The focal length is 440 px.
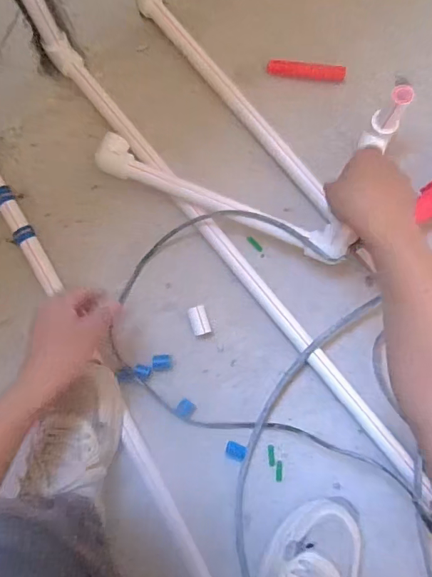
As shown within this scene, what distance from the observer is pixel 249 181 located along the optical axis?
2.202ft

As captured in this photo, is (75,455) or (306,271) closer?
(75,455)

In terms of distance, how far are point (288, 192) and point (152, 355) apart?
304mm

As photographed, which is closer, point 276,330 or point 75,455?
point 75,455

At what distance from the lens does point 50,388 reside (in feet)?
1.541

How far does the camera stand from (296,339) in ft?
1.977

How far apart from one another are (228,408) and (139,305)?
189mm

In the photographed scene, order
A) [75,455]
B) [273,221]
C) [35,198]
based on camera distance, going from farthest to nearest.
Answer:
[35,198]
[273,221]
[75,455]

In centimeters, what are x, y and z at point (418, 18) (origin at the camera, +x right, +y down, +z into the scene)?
(31.5, -42.0, 68.9)

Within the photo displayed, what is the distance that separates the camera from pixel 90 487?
51.9cm

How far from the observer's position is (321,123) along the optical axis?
64.5 cm

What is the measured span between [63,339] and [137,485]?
0.237m

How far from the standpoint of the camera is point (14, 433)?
43.9 centimetres

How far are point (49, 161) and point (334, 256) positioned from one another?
17.34 inches

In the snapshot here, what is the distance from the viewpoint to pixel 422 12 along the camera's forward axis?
68.9 cm

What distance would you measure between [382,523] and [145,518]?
31.6 cm

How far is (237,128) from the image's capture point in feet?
2.140

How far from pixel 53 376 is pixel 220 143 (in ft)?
1.343

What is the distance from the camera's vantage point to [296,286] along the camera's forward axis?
622mm

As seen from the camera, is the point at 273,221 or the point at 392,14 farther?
the point at 392,14

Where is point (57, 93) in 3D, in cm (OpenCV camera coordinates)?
(-23.7, -29.1, 66.0)

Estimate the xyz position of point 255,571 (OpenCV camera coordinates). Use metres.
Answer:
(0.053, 0.376, 0.590)

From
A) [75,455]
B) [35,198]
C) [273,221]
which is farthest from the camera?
[35,198]
